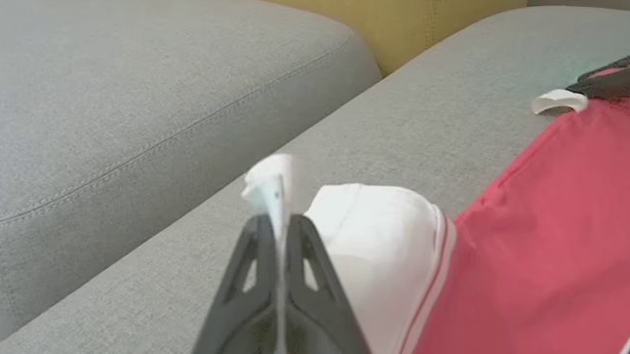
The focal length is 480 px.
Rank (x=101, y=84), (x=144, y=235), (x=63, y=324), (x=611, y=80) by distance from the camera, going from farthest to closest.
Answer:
(x=101, y=84)
(x=144, y=235)
(x=611, y=80)
(x=63, y=324)

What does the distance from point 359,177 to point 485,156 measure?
81 millimetres

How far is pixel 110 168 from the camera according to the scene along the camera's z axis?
1.452ft

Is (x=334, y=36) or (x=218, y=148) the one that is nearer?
(x=218, y=148)

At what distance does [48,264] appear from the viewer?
408 mm

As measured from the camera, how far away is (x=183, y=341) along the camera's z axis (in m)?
0.224

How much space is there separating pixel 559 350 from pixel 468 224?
0.072 m

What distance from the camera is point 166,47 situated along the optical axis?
0.585 m

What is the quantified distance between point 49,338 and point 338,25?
1.809 feet

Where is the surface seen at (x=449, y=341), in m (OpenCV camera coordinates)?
(0.056, 0.069, 0.200)

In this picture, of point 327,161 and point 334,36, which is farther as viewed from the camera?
point 334,36

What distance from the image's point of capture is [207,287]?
0.254 m

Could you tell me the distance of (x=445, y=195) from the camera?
28.8 cm

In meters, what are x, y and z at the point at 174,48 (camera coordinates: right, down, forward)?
(-0.173, -0.159, 0.581)

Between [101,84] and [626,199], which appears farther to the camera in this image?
[101,84]

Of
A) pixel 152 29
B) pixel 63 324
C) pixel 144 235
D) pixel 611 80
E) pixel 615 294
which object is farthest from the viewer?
pixel 152 29

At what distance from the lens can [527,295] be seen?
217mm

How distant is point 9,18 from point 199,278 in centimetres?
75.1

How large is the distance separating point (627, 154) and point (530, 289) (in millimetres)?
128

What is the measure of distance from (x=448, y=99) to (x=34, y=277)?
388mm

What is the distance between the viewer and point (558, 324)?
0.682ft

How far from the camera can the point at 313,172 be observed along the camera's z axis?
0.331 metres

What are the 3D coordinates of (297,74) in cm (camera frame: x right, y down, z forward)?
(-2.1, -12.3, 57.6)
